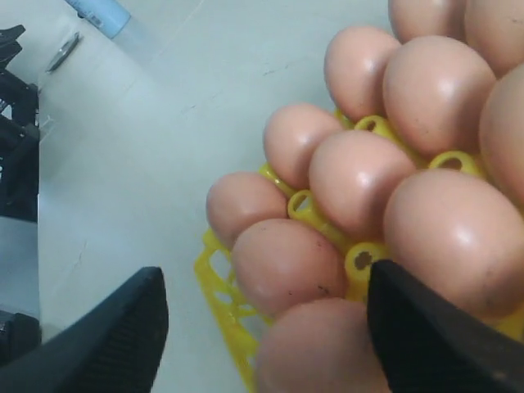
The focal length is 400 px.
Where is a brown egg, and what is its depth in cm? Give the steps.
Position in the image: (288, 266)
Edges: (236, 277), (336, 250)
Apparent span = √((336 - 236)² + (277 - 250)²) = 104 px
Actual span ≈ 4.2 cm
Depth = focal length × actual span / apparent span = 400 × 4.2 / 104 = 16.2 cm
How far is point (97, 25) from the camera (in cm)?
105.7
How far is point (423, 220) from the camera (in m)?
0.12
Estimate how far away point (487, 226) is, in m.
0.12
